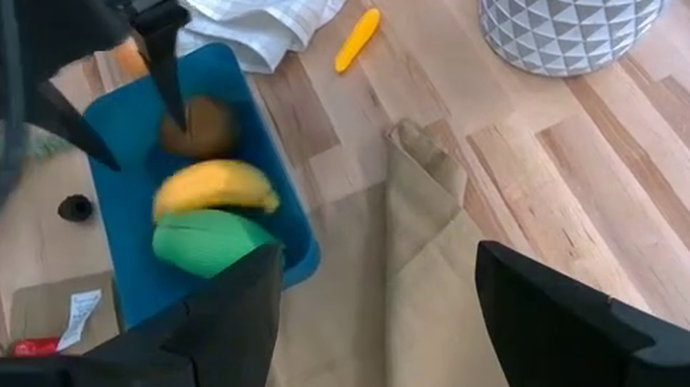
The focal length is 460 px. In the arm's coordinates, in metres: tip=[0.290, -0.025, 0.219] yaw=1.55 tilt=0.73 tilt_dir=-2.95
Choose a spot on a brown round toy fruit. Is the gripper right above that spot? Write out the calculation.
Brown round toy fruit: at (205, 141)
Going straight down, the gripper lands at: (415, 320)
Error right in the image ~ -0.149 m
Error up in the image ~ 0.129 m
Image right, in the arm's axes = (cos(yaw), sin(yaw)) = (cos(1.55), sin(1.55)) = (0.021, 1.000)
Image up, in the arm's axes = (-sin(yaw), cos(yaw)) = (-1.000, 0.021)
Move = error right * image right + error up * image up = -0.149 * (0.021, 1.000) + 0.129 * (-1.000, 0.021) = (-0.132, -0.146) m
Target = tip + move = (0.290, -0.025) + (-0.132, -0.146) = (0.158, -0.171) m
Distance to move = sqrt((-0.132)**2 + (-0.146)**2) = 0.197 m
Lined up (within 0.02 m)? 0.197 >= 0.02, so no
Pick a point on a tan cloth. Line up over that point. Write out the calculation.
Tan cloth: at (384, 370)
Going straight down, the gripper lands at: (415, 320)
Error right in the image ~ -0.023 m
Error up in the image ~ -0.031 m
Image right, in the arm's axes = (cos(yaw), sin(yaw)) = (cos(1.55), sin(1.55)) = (0.021, 1.000)
Image up, in the arm's axes = (-sin(yaw), cos(yaw)) = (-1.000, 0.021)
Move = error right * image right + error up * image up = -0.023 * (0.021, 1.000) + (-0.031) * (-1.000, 0.021) = (0.031, -0.024) m
Target = tip + move = (0.290, -0.025) + (0.031, -0.024) = (0.321, -0.049) m
Distance to move = sqrt(0.031**2 + (-0.024)**2) = 0.039 m
Lined up to begin with (within 0.02 m)? 0.039 >= 0.02, so no
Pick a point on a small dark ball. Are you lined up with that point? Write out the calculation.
Small dark ball: at (74, 209)
Going straight down, the gripper lands at: (415, 320)
Error right in the image ~ -0.271 m
Error up in the image ~ 0.088 m
Image right, in the arm's axes = (cos(yaw), sin(yaw)) = (cos(1.55), sin(1.55)) = (0.021, 1.000)
Image up, in the arm's axes = (-sin(yaw), cos(yaw)) = (-1.000, 0.021)
Move = error right * image right + error up * image up = -0.271 * (0.021, 1.000) + 0.088 * (-1.000, 0.021) = (-0.094, -0.269) m
Target = tip + move = (0.290, -0.025) + (-0.094, -0.269) = (0.196, -0.294) m
Distance to move = sqrt((-0.094)**2 + (-0.269)**2) = 0.285 m
Lined up (within 0.02 m)? 0.285 >= 0.02, so no
